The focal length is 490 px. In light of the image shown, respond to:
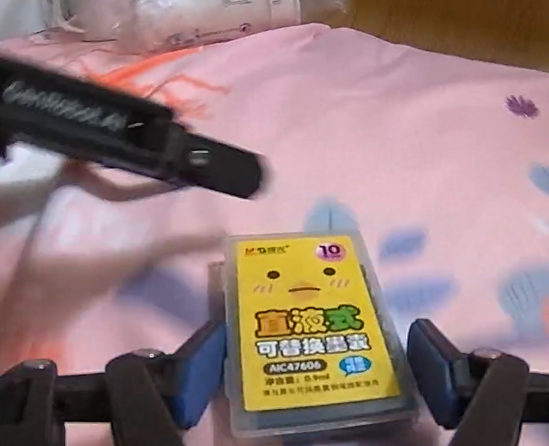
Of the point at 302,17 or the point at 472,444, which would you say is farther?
the point at 302,17

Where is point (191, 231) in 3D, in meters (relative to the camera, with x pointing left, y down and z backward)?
(0.038, 0.004, -0.229)

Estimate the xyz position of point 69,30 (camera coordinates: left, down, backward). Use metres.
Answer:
(0.257, -0.235, -0.552)

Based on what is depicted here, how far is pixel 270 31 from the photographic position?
448mm

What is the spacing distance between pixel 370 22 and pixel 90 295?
41.9cm

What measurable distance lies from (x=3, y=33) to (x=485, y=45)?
27.70 inches

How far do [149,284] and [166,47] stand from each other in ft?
1.077

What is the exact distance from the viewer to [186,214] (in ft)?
0.786

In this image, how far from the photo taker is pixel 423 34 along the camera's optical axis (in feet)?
1.529

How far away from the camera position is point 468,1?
42.1cm

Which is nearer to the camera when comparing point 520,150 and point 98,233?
point 98,233

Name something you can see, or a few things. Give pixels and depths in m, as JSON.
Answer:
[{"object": "pink bedsheet", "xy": [393, 106], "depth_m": 0.332}, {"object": "yellow label", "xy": [316, 328], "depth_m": 0.136}]

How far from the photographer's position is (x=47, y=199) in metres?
0.250

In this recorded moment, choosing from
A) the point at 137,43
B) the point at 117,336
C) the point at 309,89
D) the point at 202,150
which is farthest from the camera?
the point at 137,43

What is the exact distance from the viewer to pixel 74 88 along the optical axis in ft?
0.411

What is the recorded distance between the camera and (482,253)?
20.6 cm

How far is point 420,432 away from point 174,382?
0.236 ft

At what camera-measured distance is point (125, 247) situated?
0.219 meters
